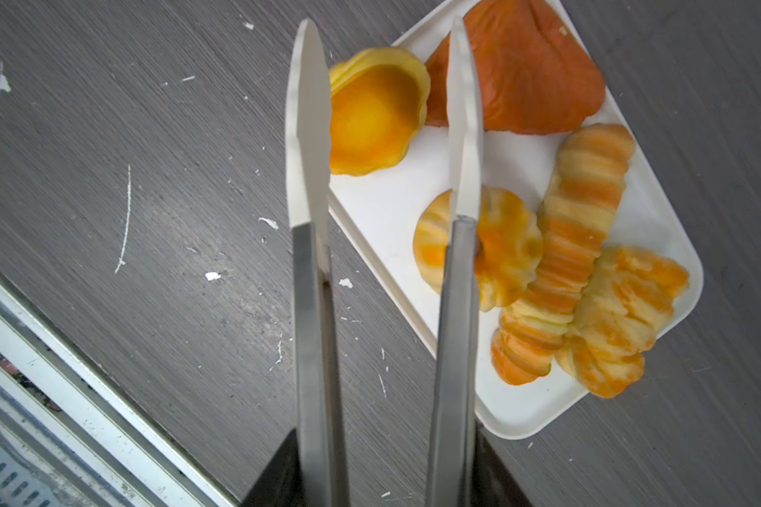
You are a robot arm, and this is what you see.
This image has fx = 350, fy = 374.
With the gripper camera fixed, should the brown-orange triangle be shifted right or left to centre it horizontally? left
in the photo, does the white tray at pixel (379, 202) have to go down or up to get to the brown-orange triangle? up
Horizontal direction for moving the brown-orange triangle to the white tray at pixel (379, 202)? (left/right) left
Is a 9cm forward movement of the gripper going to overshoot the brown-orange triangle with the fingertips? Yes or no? no
